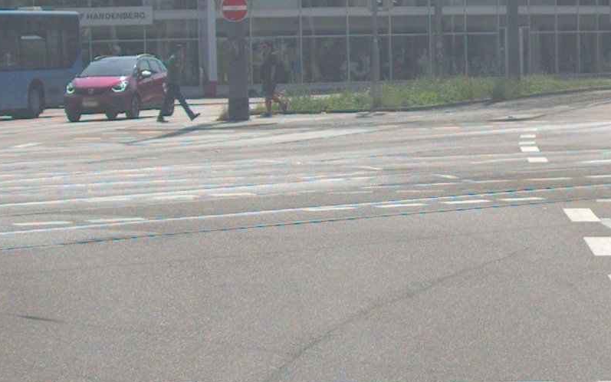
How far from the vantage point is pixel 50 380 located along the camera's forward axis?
1267 centimetres

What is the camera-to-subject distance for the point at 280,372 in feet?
42.4

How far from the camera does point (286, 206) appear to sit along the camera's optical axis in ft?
82.1

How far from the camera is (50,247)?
2044 cm

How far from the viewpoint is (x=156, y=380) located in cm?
1261

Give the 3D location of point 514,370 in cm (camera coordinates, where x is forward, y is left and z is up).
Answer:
(1306, -104, -89)

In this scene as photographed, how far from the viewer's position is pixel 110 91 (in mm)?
63038

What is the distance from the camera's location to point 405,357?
44.7 feet

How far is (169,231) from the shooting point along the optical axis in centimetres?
2188

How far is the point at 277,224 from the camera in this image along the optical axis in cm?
2248
